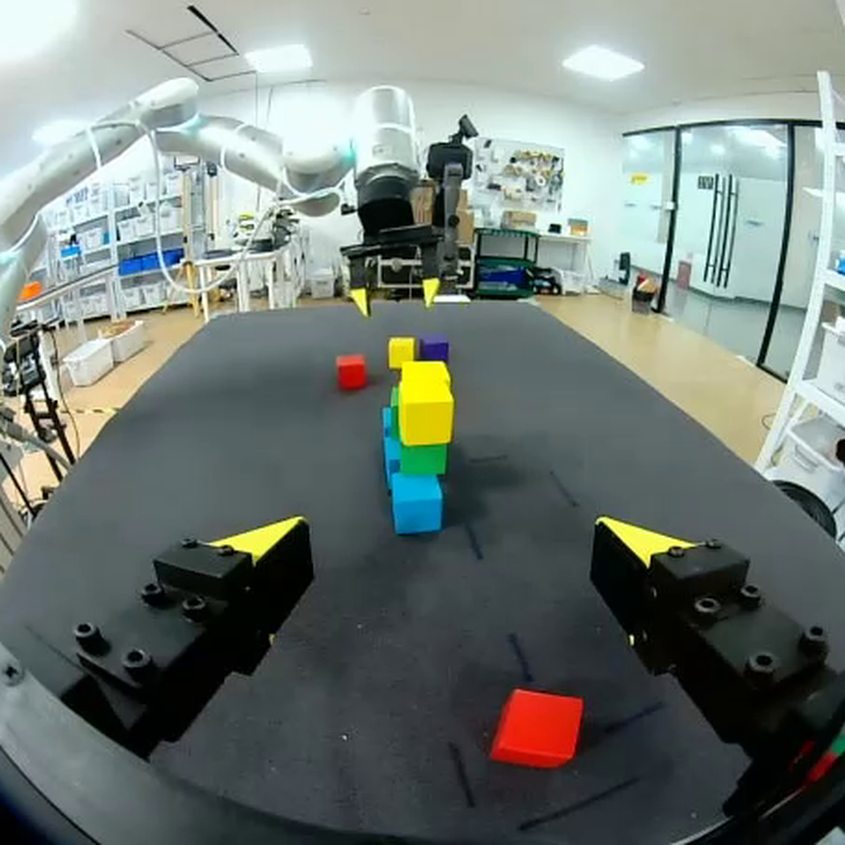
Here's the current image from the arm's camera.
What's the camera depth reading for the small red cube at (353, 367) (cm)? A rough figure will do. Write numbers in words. Forty-two centimetres
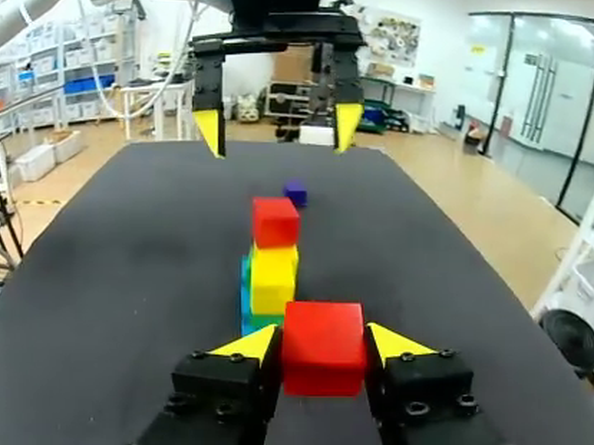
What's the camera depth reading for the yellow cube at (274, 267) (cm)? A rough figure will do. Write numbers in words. Twenty-one centimetres
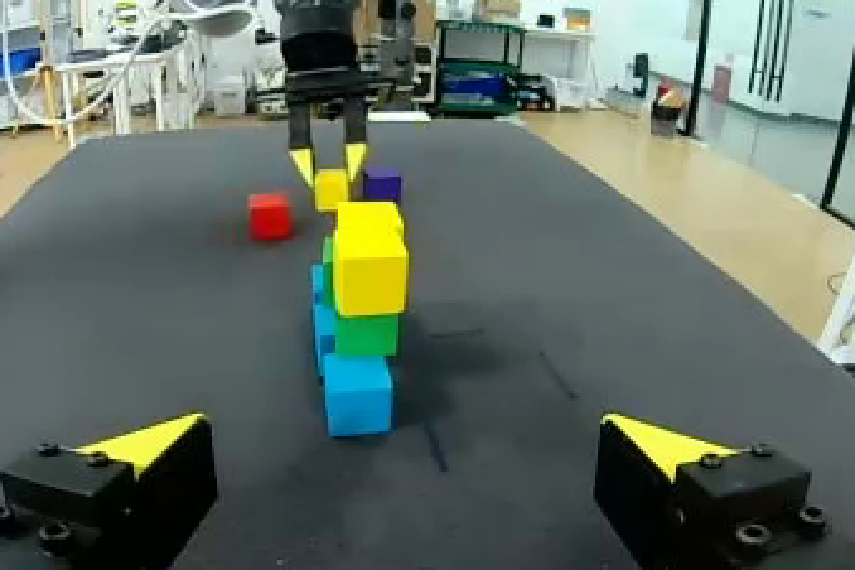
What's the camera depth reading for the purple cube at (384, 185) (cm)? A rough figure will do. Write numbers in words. Fifty centimetres
